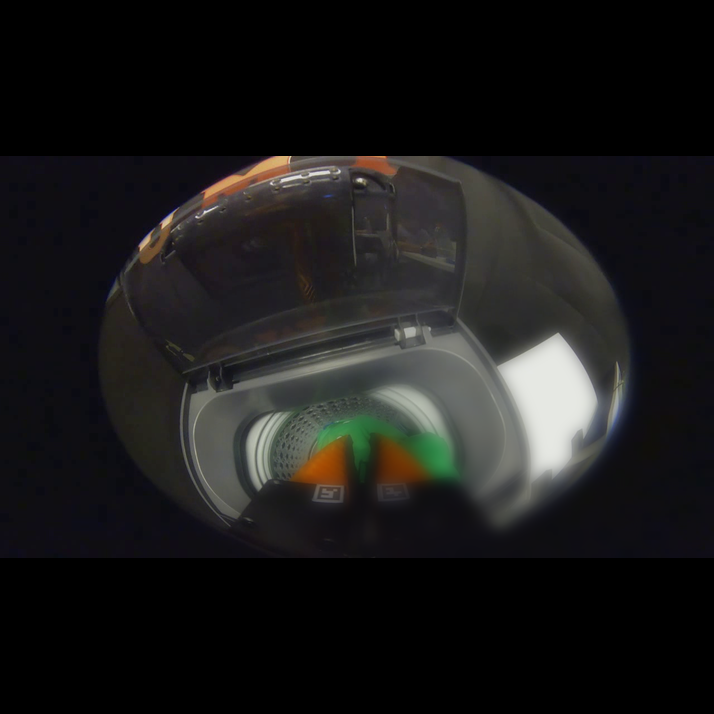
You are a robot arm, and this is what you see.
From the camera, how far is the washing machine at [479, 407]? Maybe 6.3 inches.
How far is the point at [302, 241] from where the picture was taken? About 4.0 inches from the camera.
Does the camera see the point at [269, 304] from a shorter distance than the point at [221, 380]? Yes
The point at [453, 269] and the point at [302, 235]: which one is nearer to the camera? Pretty sure it's the point at [302, 235].
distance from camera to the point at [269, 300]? The point at [269, 300] sits about 5.3 inches away.
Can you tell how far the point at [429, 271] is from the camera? 5.7 inches.
